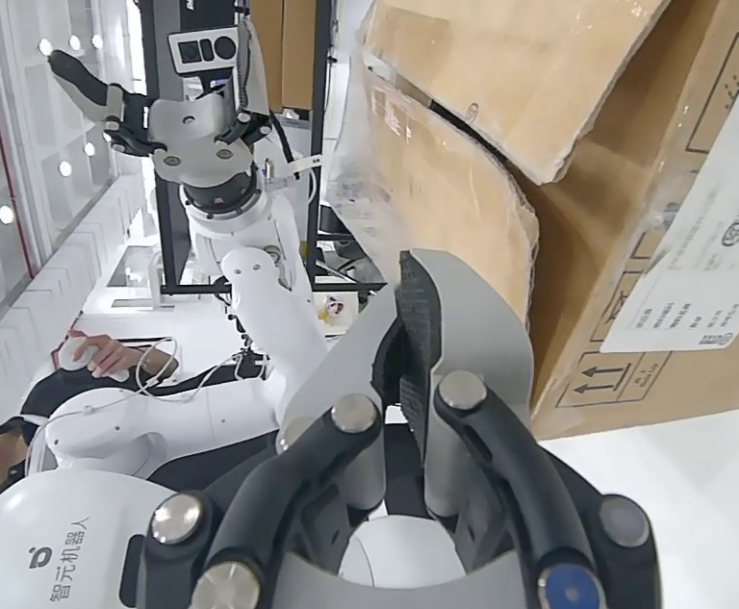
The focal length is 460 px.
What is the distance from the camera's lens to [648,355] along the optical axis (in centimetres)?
18.7

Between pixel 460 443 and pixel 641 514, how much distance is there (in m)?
0.028

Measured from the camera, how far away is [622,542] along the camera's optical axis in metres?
0.064

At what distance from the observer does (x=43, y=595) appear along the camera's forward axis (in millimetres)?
417

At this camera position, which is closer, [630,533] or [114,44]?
[630,533]

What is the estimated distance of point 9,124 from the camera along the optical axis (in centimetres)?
418.4

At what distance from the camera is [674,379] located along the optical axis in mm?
203

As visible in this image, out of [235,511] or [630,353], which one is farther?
[630,353]

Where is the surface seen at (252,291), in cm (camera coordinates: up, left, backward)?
(1.1, 12.1, -50.5)

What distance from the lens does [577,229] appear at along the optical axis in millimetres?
164

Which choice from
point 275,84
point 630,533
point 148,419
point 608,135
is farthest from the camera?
point 275,84

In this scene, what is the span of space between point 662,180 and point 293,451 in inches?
5.03

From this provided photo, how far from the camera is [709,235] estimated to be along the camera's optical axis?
0.149m

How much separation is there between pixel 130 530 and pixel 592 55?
0.547 meters

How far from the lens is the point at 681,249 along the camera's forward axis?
0.494 feet

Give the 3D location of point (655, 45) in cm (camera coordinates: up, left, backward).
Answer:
(7.5, -8.4, -12.1)

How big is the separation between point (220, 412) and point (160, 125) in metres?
0.441

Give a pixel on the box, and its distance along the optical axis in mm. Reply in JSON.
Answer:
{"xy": [684, 89], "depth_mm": 114}
